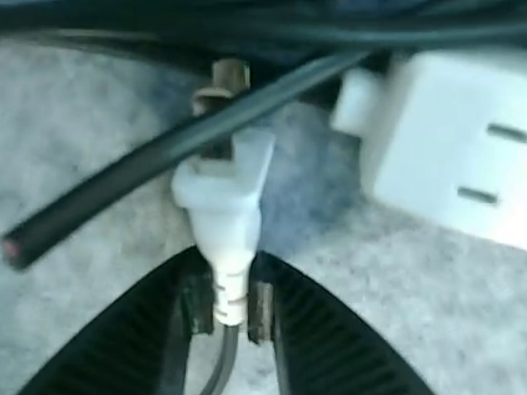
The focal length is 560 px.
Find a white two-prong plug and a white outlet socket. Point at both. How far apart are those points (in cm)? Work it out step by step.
White two-prong plug: pixel (222, 193), depth ≈ 10.0 cm
White outlet socket: pixel (507, 156), depth ≈ 9.4 cm
Gap in the image plane ≈ 4.8 cm
Depth gap = 10.0 - 9.4 = 0.6 cm
Total distance = √(gap in the image plane² + depth gap²) = √(4.8² + 0.6²) = 4.8 cm
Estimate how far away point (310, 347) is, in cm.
9.8
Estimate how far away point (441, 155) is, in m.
0.095
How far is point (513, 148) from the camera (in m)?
0.093
